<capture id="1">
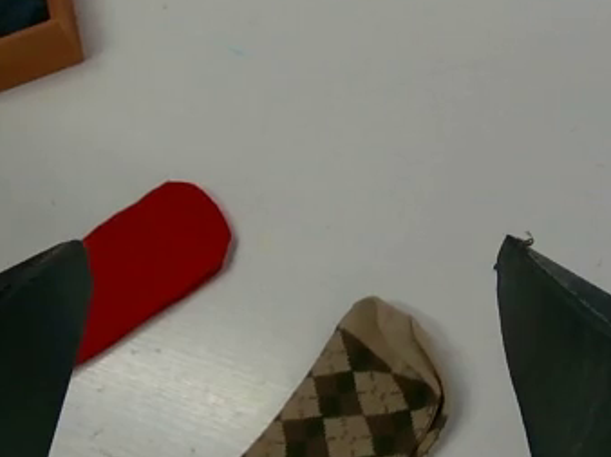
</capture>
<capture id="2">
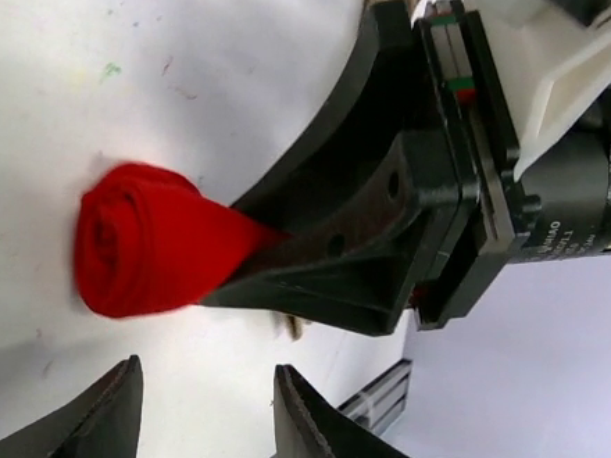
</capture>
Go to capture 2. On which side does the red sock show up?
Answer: left
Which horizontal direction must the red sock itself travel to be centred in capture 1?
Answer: right
